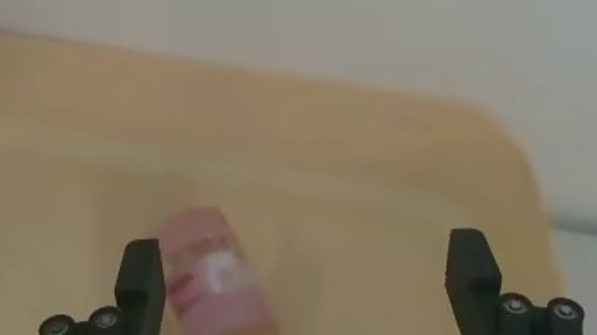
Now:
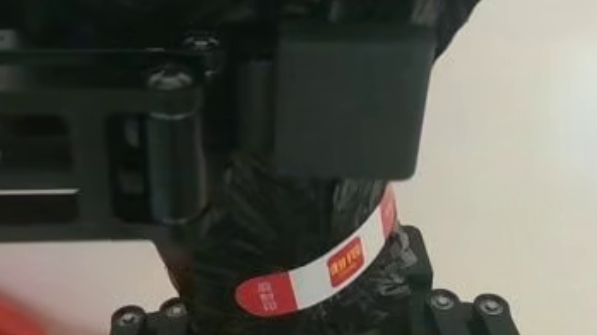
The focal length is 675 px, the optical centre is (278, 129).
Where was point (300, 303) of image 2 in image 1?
out of view
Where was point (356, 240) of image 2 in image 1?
out of view
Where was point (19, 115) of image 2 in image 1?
out of view
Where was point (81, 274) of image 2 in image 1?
out of view
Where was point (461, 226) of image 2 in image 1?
out of view
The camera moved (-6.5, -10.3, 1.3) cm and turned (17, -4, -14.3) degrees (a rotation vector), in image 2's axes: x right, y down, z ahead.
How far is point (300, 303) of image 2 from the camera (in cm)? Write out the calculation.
In image 1: out of view, so can't triangulate
Depth by eye ≈ 12.3 cm
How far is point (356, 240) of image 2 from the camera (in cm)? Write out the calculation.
In image 1: out of view, so can't triangulate
Depth by eye ≈ 12.2 cm
